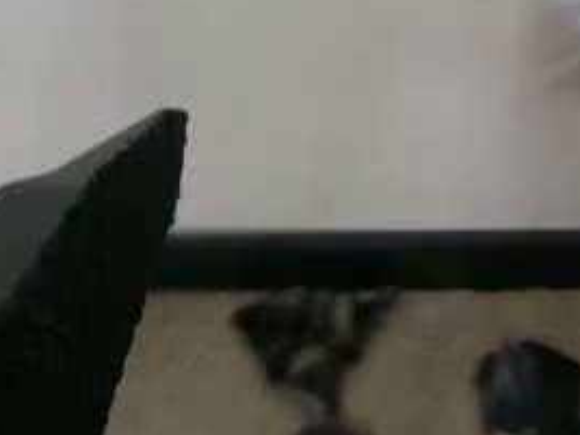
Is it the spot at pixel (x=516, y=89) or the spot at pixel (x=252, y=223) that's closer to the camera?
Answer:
the spot at pixel (x=516, y=89)
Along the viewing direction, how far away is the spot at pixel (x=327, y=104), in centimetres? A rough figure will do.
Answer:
48 centimetres
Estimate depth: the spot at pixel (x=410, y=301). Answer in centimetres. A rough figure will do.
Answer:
59 centimetres
